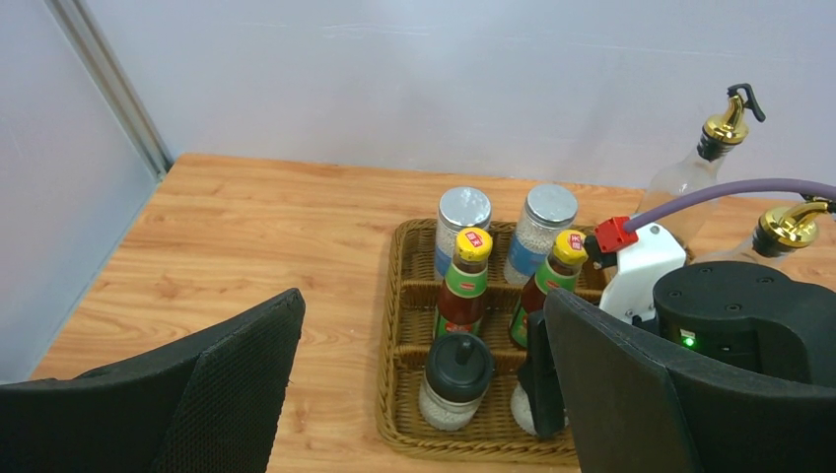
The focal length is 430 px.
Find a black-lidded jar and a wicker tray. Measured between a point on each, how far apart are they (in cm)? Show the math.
Black-lidded jar: at (459, 359), depth ≈ 38.3 cm
Wicker tray: at (413, 241), depth ≈ 58.2 cm
Difference across the image ≈ 11.5 cm
Depth difference = 58.2 − 38.3 = 19.9 cm
Distance = √(difference across the image² + depth difference²) = √(11.5² + 19.9²) = 23.0 cm
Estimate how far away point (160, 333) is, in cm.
52.7
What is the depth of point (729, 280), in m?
0.208
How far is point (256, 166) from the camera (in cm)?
72.5
